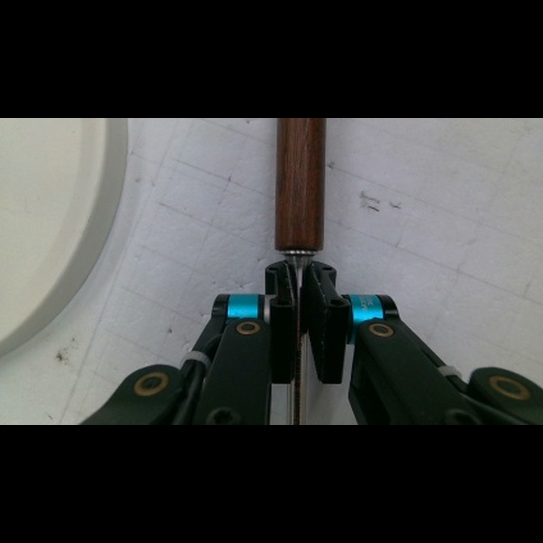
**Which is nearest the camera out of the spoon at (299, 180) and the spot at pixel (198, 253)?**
The spoon at (299, 180).

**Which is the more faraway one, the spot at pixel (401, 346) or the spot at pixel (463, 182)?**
I think the spot at pixel (463, 182).

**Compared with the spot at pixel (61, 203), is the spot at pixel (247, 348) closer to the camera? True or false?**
True

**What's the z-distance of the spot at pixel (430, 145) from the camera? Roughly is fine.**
The camera is 10cm from the spot at pixel (430, 145).

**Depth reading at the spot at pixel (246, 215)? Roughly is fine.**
It's roughly 11cm from the lens.

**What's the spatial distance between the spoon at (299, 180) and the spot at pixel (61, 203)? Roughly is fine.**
Approximately 10cm.

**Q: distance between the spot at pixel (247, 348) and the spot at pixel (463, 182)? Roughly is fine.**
It comes to 10cm.

